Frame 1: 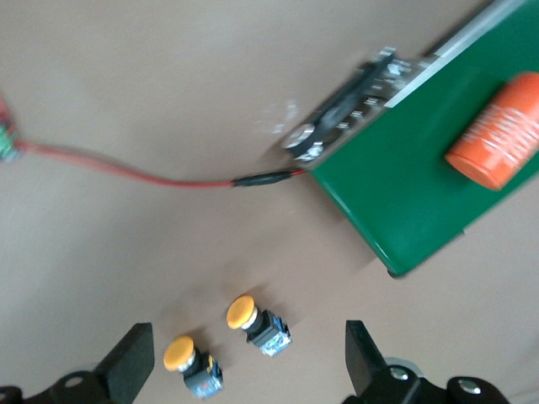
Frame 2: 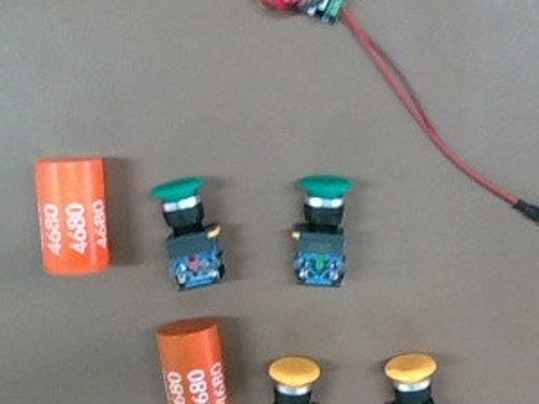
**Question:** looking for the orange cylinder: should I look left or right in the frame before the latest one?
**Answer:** right

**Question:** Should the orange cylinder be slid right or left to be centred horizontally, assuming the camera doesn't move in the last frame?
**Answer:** right

